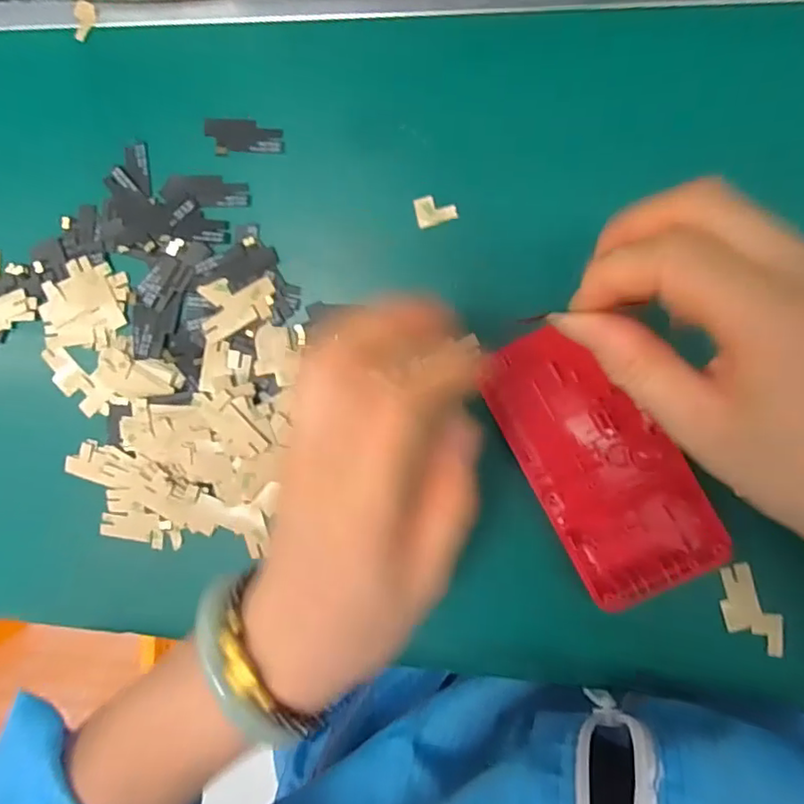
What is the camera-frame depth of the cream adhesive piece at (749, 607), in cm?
25.1
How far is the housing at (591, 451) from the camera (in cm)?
25.3
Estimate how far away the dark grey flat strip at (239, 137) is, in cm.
27.8
